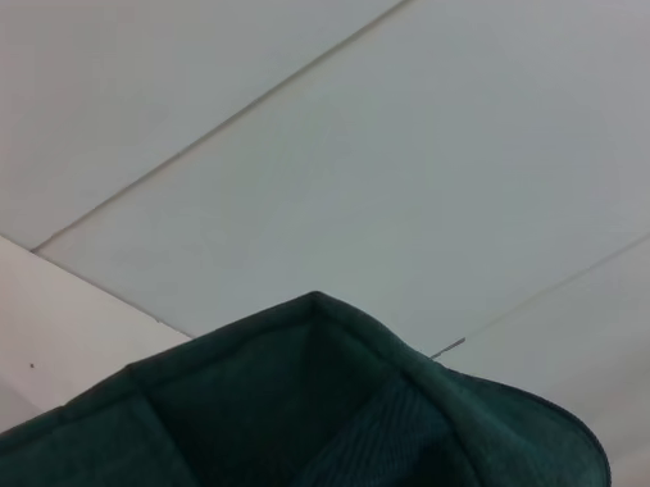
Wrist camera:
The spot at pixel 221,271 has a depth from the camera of 51 cm.
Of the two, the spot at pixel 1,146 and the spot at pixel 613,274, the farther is the spot at pixel 613,274.
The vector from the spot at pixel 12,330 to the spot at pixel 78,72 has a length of 13 cm.
